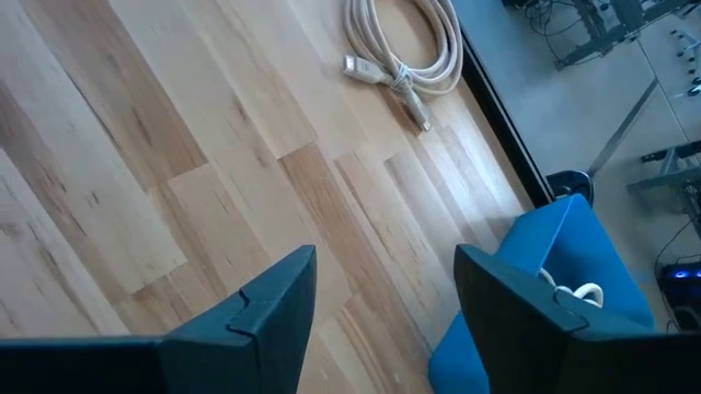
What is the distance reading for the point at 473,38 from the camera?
211.3cm

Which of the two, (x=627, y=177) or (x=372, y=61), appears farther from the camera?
(x=627, y=177)

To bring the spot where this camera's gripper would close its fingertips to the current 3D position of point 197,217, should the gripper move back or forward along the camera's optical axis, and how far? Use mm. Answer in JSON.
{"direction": "forward", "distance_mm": 117}

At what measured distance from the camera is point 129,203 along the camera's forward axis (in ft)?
0.68

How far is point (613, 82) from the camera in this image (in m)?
3.15

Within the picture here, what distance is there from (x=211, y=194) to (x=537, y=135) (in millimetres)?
2380

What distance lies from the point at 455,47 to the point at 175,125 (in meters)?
0.31

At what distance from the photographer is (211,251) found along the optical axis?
226mm

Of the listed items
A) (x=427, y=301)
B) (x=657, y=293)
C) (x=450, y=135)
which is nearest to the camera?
(x=427, y=301)

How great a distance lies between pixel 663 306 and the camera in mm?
2674

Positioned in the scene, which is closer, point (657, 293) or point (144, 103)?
point (144, 103)

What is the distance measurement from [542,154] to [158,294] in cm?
240.3

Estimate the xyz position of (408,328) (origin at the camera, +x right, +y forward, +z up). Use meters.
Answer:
(0.042, 0.295, -0.109)

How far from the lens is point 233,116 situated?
0.26 metres

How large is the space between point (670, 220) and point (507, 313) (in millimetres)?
4016

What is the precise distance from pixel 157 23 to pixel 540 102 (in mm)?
2568

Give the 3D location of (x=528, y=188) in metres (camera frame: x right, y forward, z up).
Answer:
(0.214, 0.444, 0.012)

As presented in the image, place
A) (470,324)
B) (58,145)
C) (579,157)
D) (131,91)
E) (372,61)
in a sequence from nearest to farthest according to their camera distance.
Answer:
(470,324)
(58,145)
(131,91)
(372,61)
(579,157)

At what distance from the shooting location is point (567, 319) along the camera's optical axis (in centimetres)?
6.3

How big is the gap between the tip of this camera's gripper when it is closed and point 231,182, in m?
0.17

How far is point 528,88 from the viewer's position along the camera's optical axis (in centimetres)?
231.0

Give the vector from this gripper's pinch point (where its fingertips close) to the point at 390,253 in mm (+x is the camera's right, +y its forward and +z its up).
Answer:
(17, 196, -29)

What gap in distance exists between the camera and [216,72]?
258mm

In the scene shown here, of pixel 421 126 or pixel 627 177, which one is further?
pixel 627 177

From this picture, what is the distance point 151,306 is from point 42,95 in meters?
0.13

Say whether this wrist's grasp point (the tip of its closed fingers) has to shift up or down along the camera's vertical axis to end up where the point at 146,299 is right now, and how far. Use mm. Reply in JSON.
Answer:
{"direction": "down", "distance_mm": 39}

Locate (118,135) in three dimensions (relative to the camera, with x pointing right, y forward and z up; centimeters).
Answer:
(-14.5, 21.3, 3.8)
